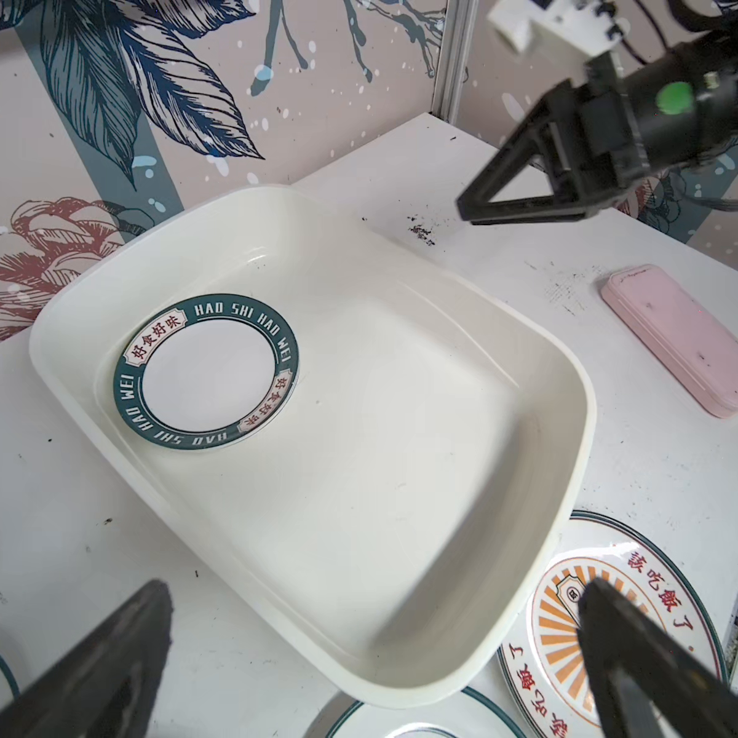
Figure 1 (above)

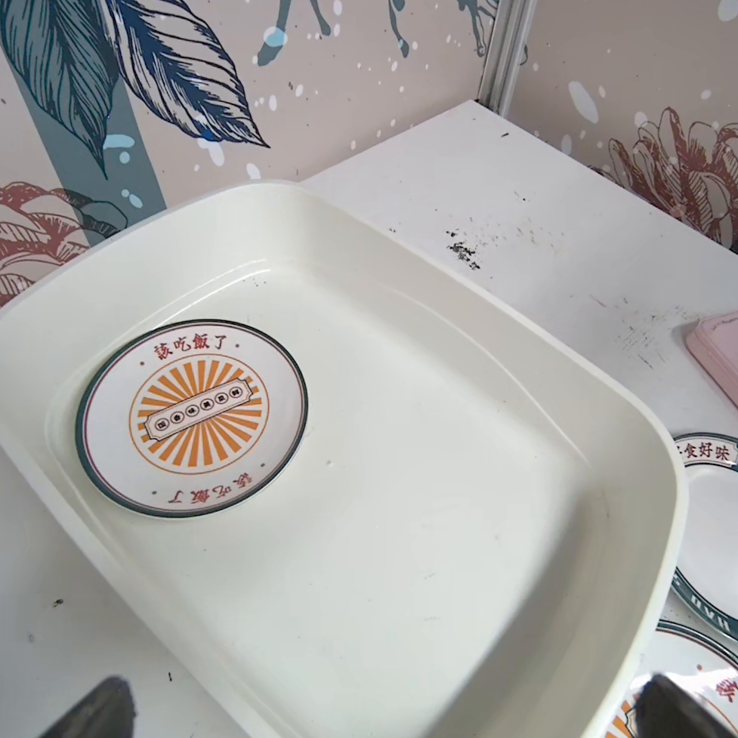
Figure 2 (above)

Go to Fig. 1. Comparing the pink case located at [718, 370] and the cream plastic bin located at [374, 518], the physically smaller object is the pink case.
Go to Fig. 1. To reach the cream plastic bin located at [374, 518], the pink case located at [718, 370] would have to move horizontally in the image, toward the left.
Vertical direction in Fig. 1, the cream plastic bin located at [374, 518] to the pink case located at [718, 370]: up.
